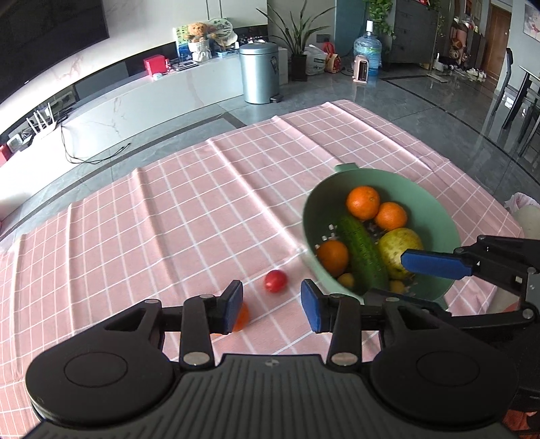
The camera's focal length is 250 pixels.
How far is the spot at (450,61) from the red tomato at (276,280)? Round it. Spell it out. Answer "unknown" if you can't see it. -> Four hundred ninety-one centimetres
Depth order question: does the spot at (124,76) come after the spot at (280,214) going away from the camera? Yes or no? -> Yes
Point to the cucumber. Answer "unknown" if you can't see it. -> (363,252)
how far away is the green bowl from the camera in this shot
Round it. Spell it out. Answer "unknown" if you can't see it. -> Twenty-nine centimetres
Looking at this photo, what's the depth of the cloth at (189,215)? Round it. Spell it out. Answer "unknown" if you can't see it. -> Thirty-eight centimetres
